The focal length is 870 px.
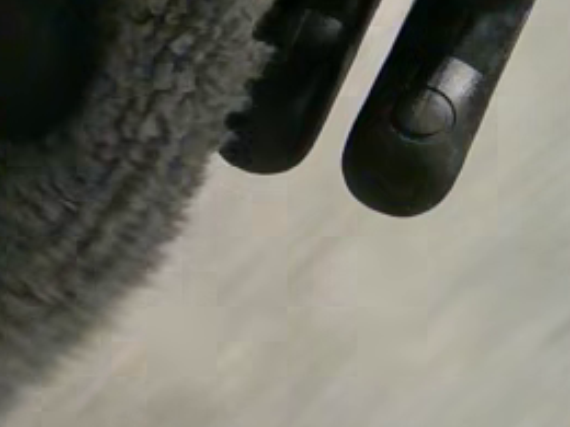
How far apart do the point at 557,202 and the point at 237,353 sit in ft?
0.97

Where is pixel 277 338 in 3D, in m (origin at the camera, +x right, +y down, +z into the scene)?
(-0.007, 0.087, 0.615)

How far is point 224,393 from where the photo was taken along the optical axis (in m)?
0.59

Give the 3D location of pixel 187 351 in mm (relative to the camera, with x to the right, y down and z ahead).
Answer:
(-67, 94, 592)

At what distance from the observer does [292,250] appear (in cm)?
63.9

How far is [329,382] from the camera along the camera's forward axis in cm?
61.9

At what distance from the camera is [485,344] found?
666 millimetres

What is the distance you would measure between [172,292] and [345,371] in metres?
0.13

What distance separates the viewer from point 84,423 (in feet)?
1.82

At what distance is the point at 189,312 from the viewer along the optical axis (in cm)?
60.1

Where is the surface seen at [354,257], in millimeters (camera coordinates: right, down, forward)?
(49, 32, 656)

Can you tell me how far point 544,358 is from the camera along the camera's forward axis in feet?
2.23

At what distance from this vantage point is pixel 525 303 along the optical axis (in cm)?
68.9

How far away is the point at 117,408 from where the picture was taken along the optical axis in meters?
0.56
